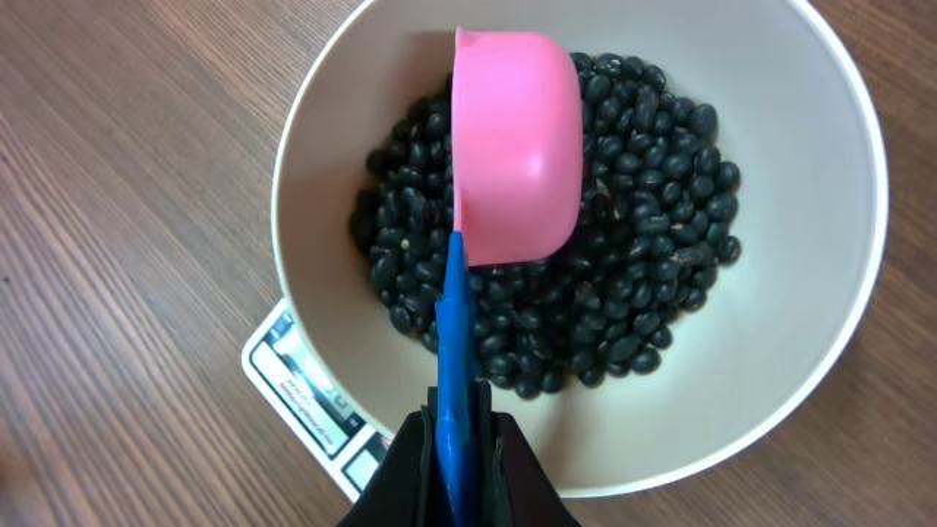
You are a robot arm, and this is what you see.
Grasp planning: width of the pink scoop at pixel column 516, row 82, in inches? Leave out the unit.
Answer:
1.4
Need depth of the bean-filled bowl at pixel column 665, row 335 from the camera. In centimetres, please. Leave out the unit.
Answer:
17.2
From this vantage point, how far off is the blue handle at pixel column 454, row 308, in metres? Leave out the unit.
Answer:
0.094
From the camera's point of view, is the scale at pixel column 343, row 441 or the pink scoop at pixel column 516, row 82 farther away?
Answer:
scale
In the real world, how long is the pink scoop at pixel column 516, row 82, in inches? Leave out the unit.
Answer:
2.8
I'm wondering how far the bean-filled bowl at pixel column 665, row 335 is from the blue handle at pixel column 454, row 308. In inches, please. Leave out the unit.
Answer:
4.3
